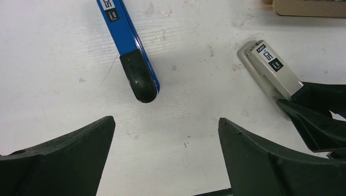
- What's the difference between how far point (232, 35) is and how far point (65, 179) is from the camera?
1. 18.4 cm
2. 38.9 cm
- 1. 18.4 cm
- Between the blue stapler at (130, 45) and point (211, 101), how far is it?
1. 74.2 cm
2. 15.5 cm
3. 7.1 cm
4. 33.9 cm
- 2. 15.5 cm
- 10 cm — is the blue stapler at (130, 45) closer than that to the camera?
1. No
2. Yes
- 1. No
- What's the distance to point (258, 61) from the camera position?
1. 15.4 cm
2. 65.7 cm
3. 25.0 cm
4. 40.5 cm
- 3. 25.0 cm
